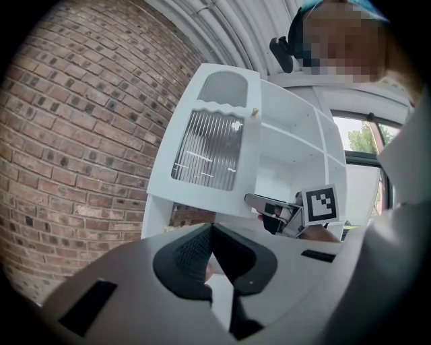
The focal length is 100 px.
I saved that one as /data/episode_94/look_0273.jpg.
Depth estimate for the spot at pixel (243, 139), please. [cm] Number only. 27.9
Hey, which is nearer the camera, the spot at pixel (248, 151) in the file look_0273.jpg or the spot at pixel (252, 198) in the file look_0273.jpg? spot at pixel (252, 198) in the file look_0273.jpg
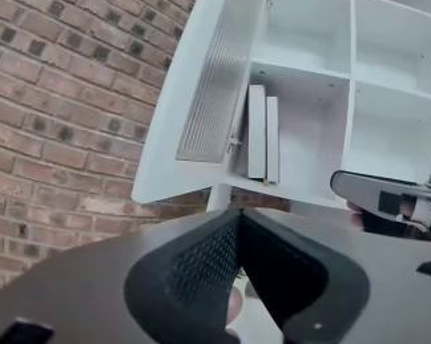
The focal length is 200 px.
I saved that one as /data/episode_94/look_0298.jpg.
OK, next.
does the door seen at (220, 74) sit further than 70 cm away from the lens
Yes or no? no
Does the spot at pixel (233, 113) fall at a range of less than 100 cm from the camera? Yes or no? yes
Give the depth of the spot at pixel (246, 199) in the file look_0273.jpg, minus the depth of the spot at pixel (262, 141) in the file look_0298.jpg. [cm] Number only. -28.3
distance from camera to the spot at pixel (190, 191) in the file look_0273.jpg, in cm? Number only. 25.7
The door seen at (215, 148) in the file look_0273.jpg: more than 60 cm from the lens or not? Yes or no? no
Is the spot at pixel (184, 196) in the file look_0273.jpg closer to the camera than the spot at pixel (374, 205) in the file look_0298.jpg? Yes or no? no
